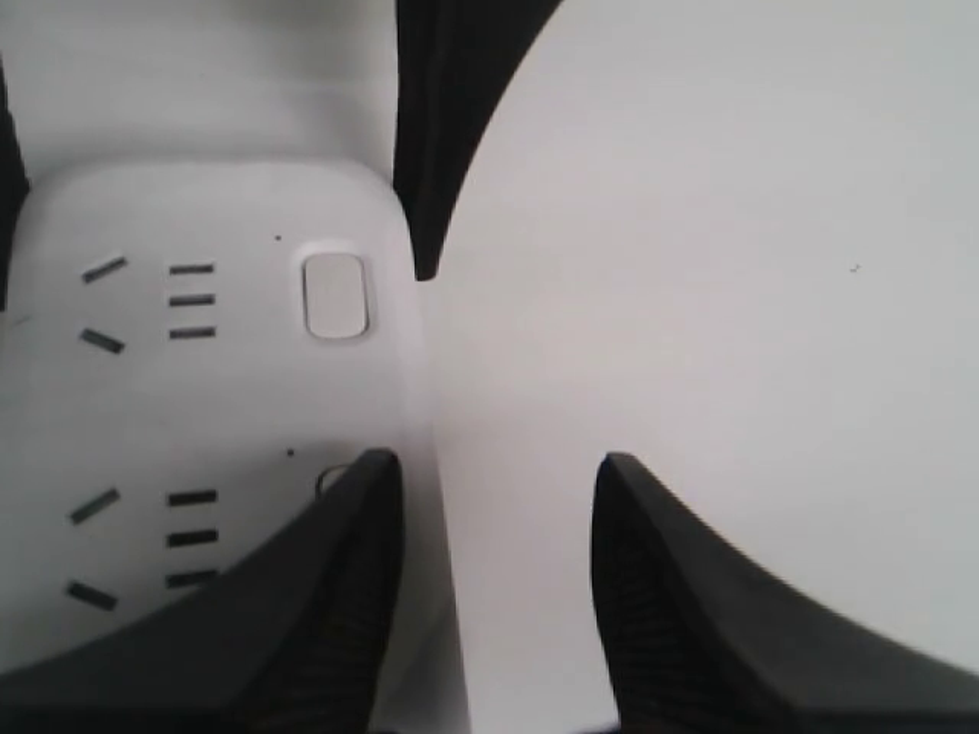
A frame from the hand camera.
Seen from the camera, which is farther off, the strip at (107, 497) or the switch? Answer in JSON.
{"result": "switch"}

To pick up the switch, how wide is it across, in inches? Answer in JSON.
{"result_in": 0.4}

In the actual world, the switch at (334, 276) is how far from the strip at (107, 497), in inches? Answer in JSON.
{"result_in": 2.1}

